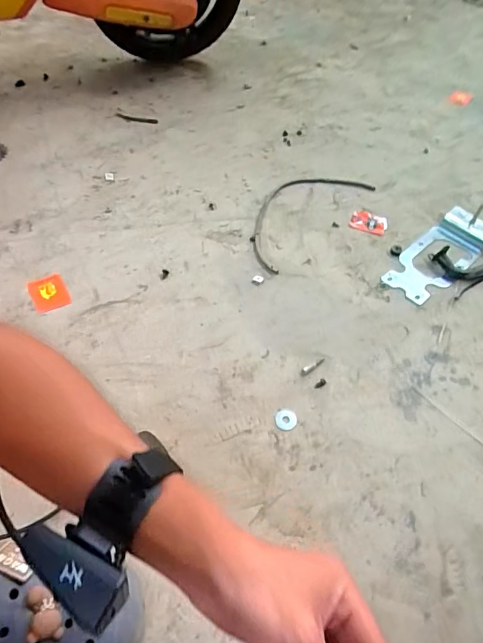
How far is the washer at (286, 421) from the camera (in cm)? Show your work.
Opposite edges: (274, 420), (297, 420)
Real span ≈ 3.1 cm
Apparent span = 297 - 274 = 23 px
Focal length ≈ 430 px
Distance from the camera = focal length * real span / apparent span = 430 * 3.1 / 23 = 58.0 cm
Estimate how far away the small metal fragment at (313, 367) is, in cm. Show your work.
Opposite edges: (300, 374), (324, 359)
Real span ≈ 4.2 cm
Apparent span = sqrt((324 - 300)^2 + (374 - 359)^2) = 28 px
Distance from the camera = focal length * real span / apparent span = 430 * 4.2 / 28 = 64.5 cm
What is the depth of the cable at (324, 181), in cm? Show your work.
Opposite edges: (262, 267), (362, 182)
Real span ≈ 25.5 cm
Apparent span = sqrt((362 - 262)^2 + (267 - 182)^2) = 131 px
Distance from the camera = focal length * real span / apparent span = 430 * 25.5 / 131 = 83.7 cm
